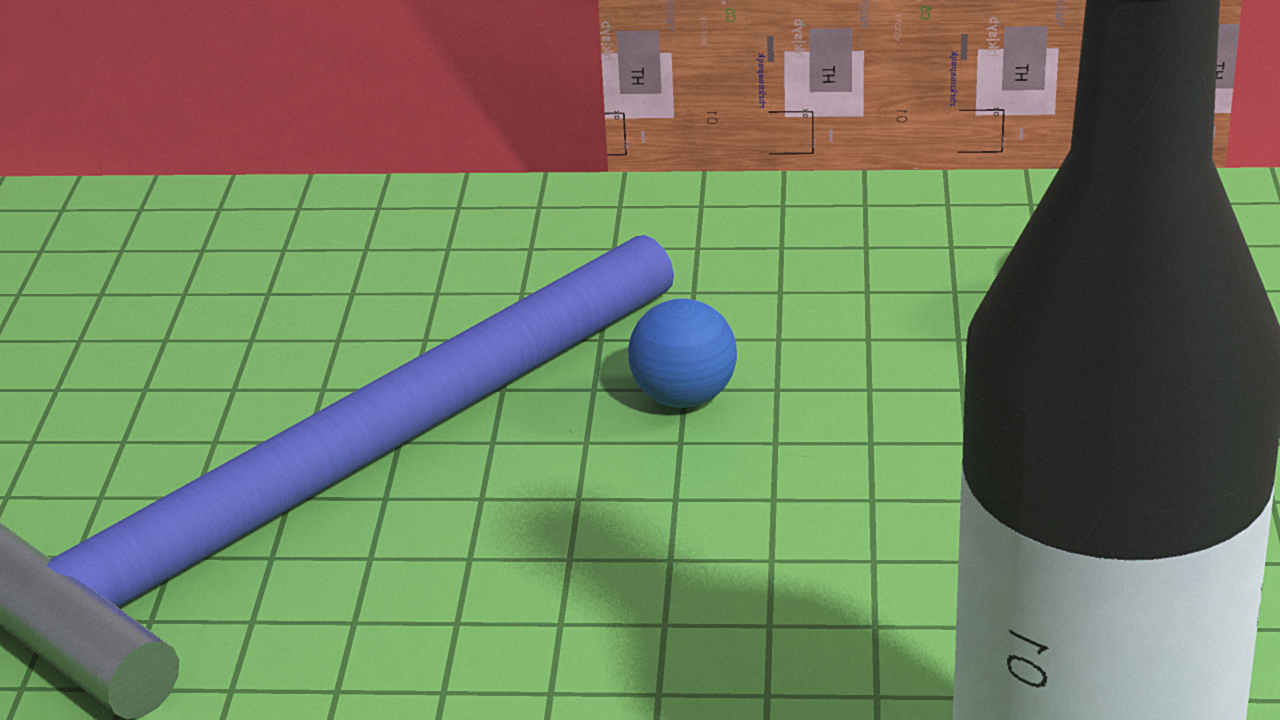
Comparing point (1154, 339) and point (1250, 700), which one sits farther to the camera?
point (1250, 700)

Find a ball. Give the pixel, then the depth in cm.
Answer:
(682, 353), 87.8 cm

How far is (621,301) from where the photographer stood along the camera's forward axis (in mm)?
940

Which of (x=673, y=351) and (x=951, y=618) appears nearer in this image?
(x=951, y=618)

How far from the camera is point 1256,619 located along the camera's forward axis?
61.7cm

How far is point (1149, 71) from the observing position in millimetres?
534

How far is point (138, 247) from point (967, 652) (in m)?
0.501

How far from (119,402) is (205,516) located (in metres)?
0.115

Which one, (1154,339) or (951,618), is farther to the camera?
(951,618)

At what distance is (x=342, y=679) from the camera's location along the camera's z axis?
78.5cm

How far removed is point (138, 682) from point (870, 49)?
1489 millimetres

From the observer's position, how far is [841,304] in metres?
0.958

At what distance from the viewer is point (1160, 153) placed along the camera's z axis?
544 mm

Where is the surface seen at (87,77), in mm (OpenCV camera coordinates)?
(-618, -316, 2752)

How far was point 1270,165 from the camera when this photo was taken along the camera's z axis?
2469mm

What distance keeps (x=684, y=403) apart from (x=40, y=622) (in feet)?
0.797

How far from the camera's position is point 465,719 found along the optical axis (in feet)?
2.514

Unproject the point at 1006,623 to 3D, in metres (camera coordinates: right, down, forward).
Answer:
(0.090, 0.065, 0.606)
